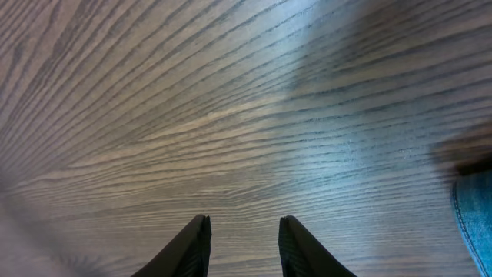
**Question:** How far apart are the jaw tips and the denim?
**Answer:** The separation between the fingertips and the denim measures 12.8 cm.

